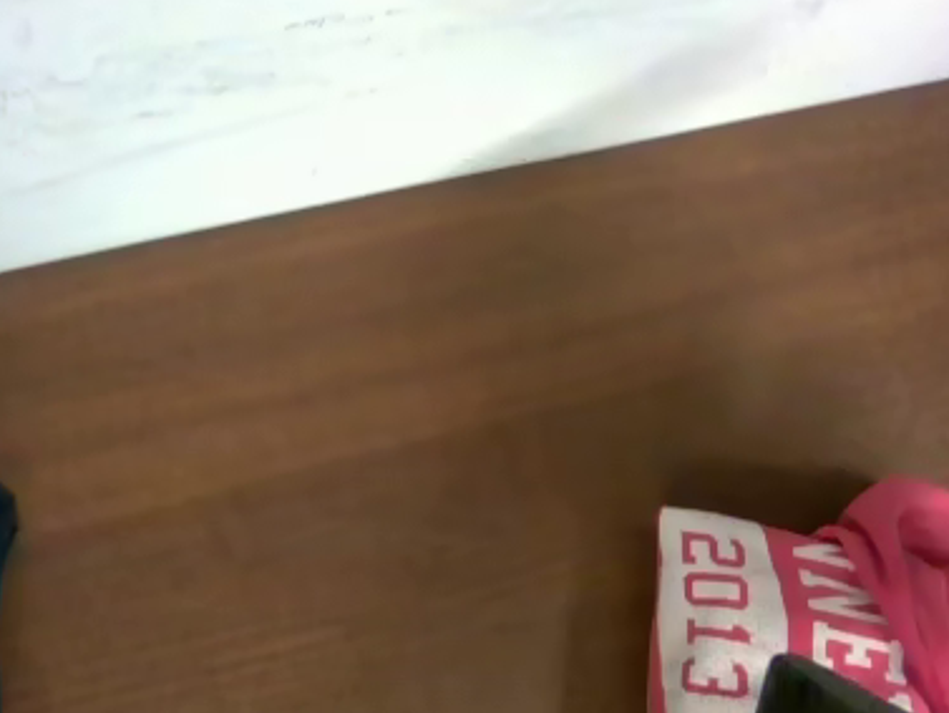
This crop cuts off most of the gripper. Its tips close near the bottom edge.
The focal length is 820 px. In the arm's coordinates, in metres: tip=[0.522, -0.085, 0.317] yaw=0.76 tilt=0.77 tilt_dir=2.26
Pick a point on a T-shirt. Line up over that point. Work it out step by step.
T-shirt: at (869, 628)
Going straight down, the gripper lands at: (319, 687)
Gap right in the image ≈ 0.243 m
Gap up in the image ≈ 0.026 m
Image right, in the arm's axes = (cos(yaw), sin(yaw)) = (cos(0.76), sin(0.76)) = (0.725, 0.689)
Image up, in the arm's axes = (-sin(yaw), cos(yaw)) = (-0.689, 0.725)
Move = gap right * image right + gap up * image up = 0.243 * (0.725, 0.689) + 0.026 * (-0.689, 0.725) = (0.158, 0.186) m
Goal = tip + move = (0.522, -0.085) + (0.158, 0.186) = (0.680, 0.101) m
Length of the move = sqrt(0.158^2 + 0.186^2) = 0.244 m
Lined up to begin with (within 0.02 m)? 0.244 >= 0.02, so no
